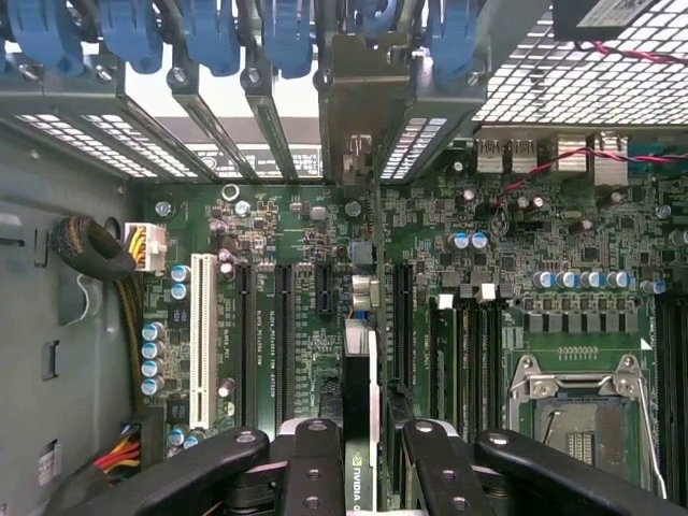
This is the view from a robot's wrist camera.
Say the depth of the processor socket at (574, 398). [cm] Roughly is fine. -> 22
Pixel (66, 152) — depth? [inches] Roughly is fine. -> 6
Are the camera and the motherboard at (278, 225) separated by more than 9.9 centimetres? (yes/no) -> Yes
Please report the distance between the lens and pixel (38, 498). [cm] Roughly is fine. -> 15
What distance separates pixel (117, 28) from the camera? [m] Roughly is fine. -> 0.10
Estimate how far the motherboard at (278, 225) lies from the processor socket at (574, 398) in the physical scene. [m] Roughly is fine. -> 0.18
